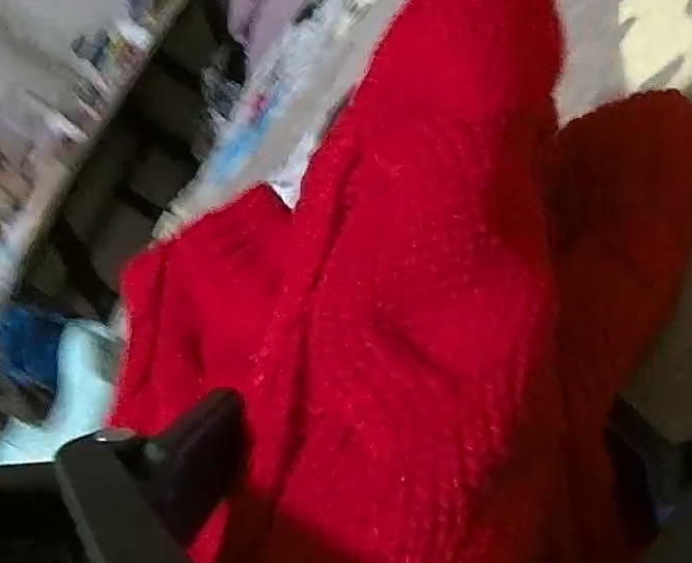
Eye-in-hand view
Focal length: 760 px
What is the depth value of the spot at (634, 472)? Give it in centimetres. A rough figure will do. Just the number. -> 10
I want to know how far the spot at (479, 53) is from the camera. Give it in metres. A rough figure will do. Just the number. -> 0.12
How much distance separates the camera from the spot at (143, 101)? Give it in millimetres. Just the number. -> 2239
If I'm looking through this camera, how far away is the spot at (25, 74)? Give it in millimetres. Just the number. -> 2187
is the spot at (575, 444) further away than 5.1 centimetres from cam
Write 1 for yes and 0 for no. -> 1
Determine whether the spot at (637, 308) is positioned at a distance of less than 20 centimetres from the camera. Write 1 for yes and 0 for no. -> 1
